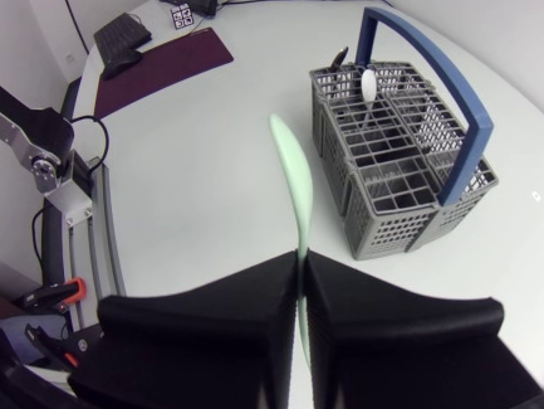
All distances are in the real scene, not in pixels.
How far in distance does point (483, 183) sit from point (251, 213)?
0.907 ft

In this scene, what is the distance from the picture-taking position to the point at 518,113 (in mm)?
417

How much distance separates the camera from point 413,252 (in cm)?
31.8

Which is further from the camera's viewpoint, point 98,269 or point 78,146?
point 78,146

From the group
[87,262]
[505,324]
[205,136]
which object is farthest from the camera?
[205,136]

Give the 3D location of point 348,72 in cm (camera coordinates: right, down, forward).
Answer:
(9.4, -16.6, 32.4)

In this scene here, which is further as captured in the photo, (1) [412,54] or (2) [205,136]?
(1) [412,54]

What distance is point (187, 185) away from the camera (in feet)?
1.34

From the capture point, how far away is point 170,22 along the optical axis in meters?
0.77

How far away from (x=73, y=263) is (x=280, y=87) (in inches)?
18.05

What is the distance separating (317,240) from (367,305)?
0.29m

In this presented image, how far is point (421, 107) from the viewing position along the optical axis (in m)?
0.31

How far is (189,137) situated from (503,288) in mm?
525

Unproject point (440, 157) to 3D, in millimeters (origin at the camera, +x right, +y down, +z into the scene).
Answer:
(169, -45, 249)

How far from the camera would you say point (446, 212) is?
23.1cm

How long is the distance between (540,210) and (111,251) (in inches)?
25.73

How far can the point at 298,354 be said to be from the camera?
0.909 feet

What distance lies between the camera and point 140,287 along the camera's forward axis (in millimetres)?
335

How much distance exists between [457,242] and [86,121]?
74.4cm

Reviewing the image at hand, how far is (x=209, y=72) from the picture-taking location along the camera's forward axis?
0.56 m

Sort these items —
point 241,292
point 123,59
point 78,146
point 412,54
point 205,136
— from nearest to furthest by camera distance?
point 241,292 < point 205,136 < point 78,146 < point 412,54 < point 123,59

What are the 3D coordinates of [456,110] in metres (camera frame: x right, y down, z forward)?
(0.344, -0.174, 0.434)

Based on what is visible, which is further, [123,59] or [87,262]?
[123,59]
